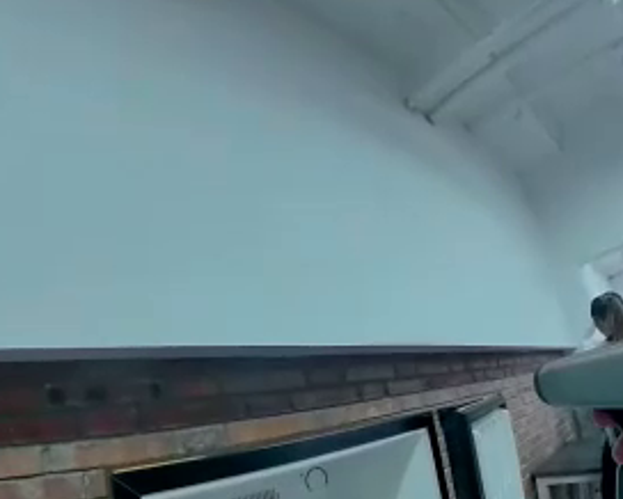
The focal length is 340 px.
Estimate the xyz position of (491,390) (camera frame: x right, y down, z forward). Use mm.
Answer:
(849, 615, 1399)

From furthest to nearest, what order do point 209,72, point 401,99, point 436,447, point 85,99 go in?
point 401,99
point 209,72
point 85,99
point 436,447

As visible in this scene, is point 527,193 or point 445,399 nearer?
point 445,399

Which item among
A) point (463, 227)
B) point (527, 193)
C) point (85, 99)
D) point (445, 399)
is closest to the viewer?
point (85, 99)

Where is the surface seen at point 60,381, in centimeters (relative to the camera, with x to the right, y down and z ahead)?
(-46.3, 20.5, 53.0)

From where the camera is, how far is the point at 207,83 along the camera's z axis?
0.97m

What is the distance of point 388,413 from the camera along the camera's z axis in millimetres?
944

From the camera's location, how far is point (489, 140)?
103.80 inches

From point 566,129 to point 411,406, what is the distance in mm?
3104

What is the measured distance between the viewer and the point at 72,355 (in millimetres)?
494

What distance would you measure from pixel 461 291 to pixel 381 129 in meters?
0.76

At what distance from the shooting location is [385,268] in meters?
1.05

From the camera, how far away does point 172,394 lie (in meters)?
0.63

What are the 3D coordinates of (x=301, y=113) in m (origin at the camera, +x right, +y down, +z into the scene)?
(-0.035, -0.447, 1.176)

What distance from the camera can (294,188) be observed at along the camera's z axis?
96.3cm

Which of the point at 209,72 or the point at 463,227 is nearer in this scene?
the point at 209,72

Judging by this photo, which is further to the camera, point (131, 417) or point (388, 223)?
point (388, 223)

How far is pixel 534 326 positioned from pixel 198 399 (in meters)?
1.89

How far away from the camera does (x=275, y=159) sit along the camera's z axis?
980 mm

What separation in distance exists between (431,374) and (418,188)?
76.1 cm

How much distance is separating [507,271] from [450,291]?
0.76m

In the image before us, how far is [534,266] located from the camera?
2.21 metres

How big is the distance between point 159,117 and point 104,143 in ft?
0.52
